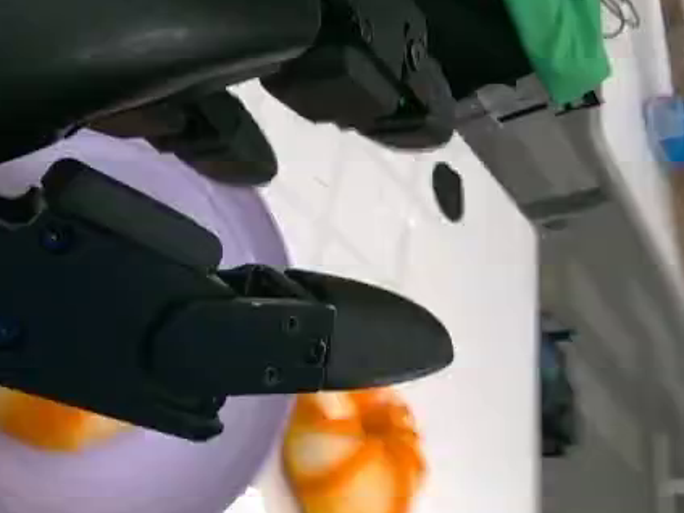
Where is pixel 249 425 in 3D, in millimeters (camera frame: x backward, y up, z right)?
(-325, -85, -47)

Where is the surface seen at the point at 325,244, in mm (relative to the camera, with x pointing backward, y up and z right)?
(-427, 9, -12)

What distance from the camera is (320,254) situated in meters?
0.42

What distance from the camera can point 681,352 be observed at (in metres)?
3.25

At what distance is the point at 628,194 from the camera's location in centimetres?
89.5

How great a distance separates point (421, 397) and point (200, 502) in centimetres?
22.7

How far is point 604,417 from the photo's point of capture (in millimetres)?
2339

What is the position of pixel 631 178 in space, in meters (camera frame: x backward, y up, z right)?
(-0.903, 0.112, 0.411)

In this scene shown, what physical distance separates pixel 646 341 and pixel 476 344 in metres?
2.66

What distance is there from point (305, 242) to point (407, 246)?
0.404ft

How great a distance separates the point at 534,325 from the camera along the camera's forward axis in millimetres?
680

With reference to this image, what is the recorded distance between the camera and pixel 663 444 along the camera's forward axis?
9.084ft

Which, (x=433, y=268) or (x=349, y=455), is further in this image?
(x=433, y=268)

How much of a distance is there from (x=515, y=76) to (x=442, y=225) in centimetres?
31.1

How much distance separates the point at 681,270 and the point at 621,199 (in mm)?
251

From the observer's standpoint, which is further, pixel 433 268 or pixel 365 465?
pixel 433 268

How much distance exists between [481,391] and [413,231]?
153mm

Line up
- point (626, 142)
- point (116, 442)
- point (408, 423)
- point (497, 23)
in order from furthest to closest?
point (626, 142) → point (497, 23) → point (408, 423) → point (116, 442)

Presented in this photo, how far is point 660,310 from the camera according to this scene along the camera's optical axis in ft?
10.33

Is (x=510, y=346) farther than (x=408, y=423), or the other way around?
(x=510, y=346)

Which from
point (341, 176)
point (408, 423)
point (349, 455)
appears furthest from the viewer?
point (341, 176)

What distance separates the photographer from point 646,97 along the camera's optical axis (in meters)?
1.12

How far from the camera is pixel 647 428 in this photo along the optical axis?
2667mm
